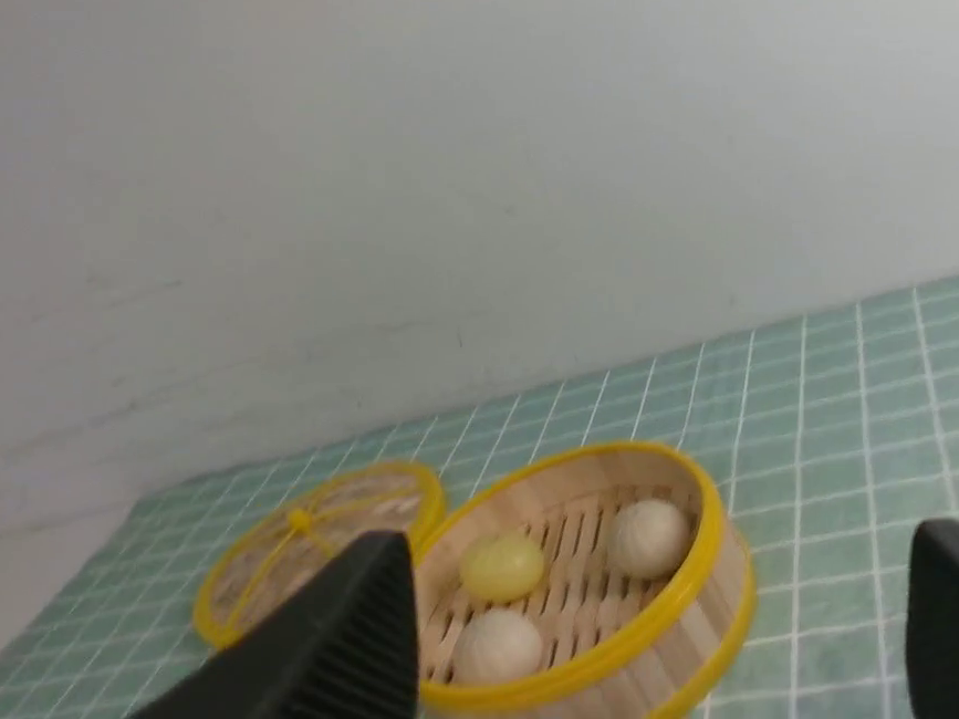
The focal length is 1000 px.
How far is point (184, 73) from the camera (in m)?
0.893
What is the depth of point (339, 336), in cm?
101.9
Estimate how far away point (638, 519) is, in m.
0.611
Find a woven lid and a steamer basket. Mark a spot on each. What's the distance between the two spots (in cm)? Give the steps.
Woven lid: at (388, 496), depth ≈ 85.4 cm
Steamer basket: at (644, 637), depth ≈ 52.2 cm
Difference across the image ≈ 21.0 cm
Depth difference = 85.4 - 52.2 = 33.2 cm
Straight-line distance = sqrt(difference across the image^2 + depth difference^2) = sqrt(21.0^2 + 33.2^2) = 39.3 cm
